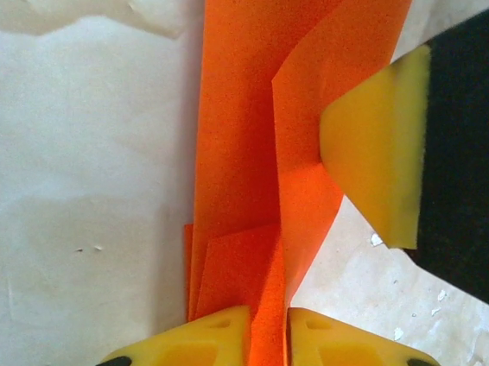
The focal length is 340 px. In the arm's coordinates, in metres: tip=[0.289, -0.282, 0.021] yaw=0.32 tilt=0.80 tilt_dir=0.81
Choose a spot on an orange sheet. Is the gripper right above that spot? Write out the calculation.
Orange sheet: pixel (267, 198)
Going straight down, the gripper lands at: (268, 323)
Offset right in the image ≈ 0.001 m
Offset up in the image ≈ 0.034 m
Image right, in the arm's axes = (cos(yaw), sin(yaw)) = (cos(0.32), sin(0.32)) = (0.949, 0.315)
Image up, in the arm's axes = (-sin(yaw), cos(yaw)) = (-0.315, 0.949)
Move = offset right × image right + offset up × image up = 0.001 × (0.949, 0.315) + 0.034 × (-0.315, 0.949) = (-0.010, 0.033) m
New position = tip + move = (0.289, -0.282) + (-0.010, 0.033) = (0.279, -0.249) m
Length of the move = √((-0.010)² + 0.033²) = 0.034 m
Lined up (within 0.02 m)? 0.034 ≥ 0.02, so no
